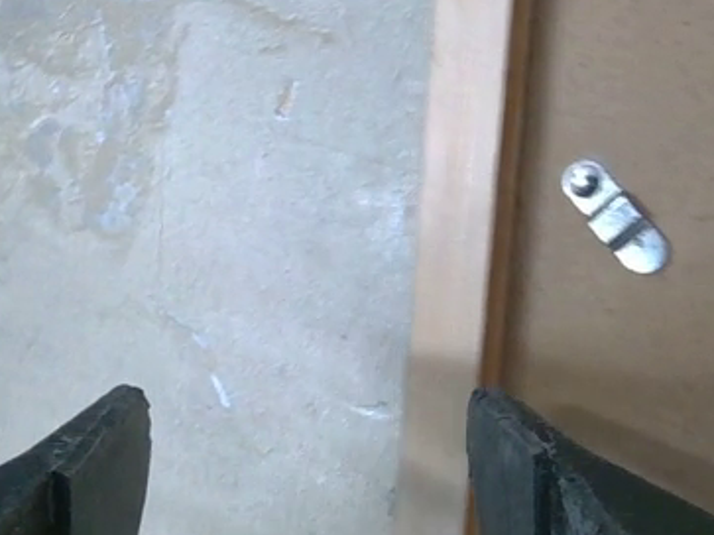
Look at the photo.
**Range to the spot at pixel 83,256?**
The spot at pixel 83,256 sits about 23.4cm away.

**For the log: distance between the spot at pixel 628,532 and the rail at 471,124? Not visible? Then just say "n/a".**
~10.1cm

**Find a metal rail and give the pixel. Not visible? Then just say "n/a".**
n/a

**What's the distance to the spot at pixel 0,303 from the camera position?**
Looks like 25.4cm.

